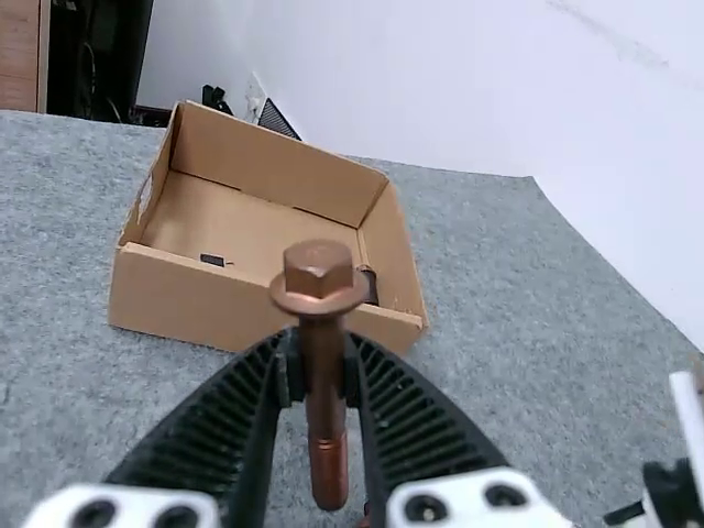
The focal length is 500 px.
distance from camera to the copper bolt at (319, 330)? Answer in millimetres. roughly 112 millimetres
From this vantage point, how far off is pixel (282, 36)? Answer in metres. roughly 1.193 metres
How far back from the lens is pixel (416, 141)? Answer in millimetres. roughly 899 millimetres
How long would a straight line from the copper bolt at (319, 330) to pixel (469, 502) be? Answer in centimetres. roughly 5.0 centimetres
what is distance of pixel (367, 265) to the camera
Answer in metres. roughly 0.411 metres
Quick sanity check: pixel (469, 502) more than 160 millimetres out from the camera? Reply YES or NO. NO
